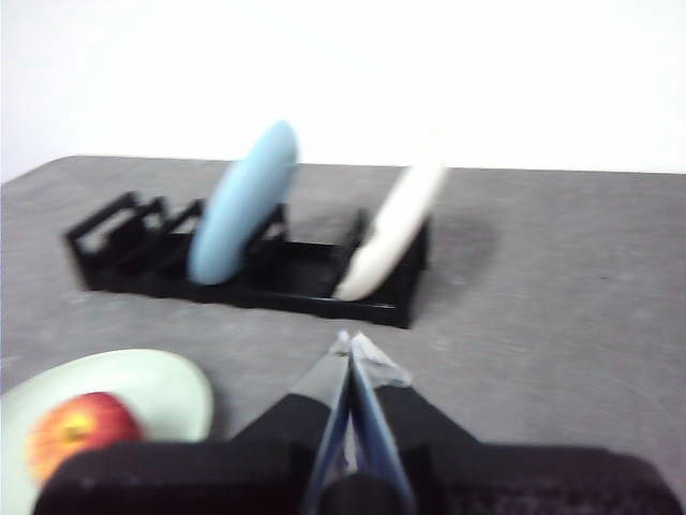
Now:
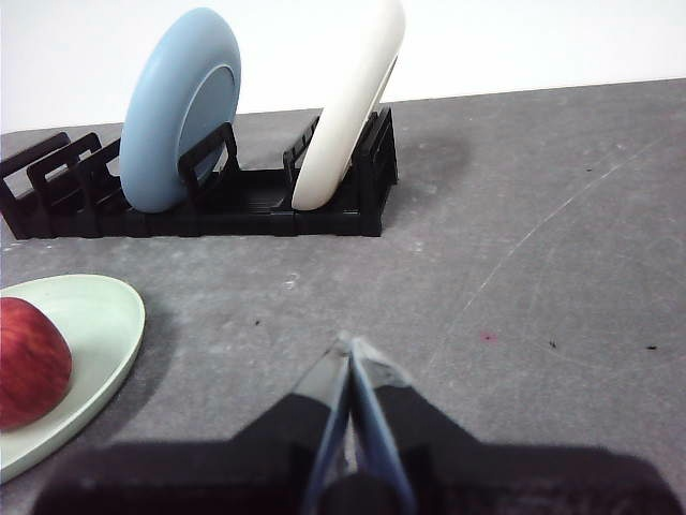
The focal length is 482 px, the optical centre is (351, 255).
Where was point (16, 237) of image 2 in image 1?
[86, 288]
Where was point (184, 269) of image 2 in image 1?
[236, 344]
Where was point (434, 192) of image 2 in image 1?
[460, 284]
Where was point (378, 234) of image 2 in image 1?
[407, 326]
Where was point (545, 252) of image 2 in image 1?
[555, 369]
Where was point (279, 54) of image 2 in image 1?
[325, 115]
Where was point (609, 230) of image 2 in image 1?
[614, 351]
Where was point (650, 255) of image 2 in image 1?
[647, 385]
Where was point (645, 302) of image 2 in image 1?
[636, 435]
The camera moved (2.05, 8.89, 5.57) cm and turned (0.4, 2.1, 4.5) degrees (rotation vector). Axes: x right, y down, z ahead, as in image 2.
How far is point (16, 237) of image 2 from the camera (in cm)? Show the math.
In image 1: (86, 288)
Lens distortion: small
With the camera's turn undone = (86, 288) rotated by (-0.4, -2.1, -4.5) degrees = (66, 314)
Disparity in y = 314 - 237 = 77 px
Pixels from centre = 314 - 255 = 59 px
Depth = (focal length * move down - pixels from centre * move ahead) / disparity = (482 * 8.89 - 59 * 5.57) / 77 = (4284.98 - 328.63) / 77 = 3956.35 / 77 = 51.4 cm
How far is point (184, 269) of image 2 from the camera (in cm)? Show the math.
In image 1: (236, 344)
Lens distortion: small
With the camera's turn undone = (236, 344) rotated by (-0.4, -2.1, -4.5) degrees = (225, 358)
Disparity in y = 358 - 269 = 89 px
Pixels from centre = 358 - 255 = 103 px
Depth = (focal length * move down - pixels from centre * move ahead) / disparity = (482 * 8.89 - 103 * 5.57) / 89 = (4284.98 - 573.71) / 89 = 3711.27 / 89 = 41.7 cm
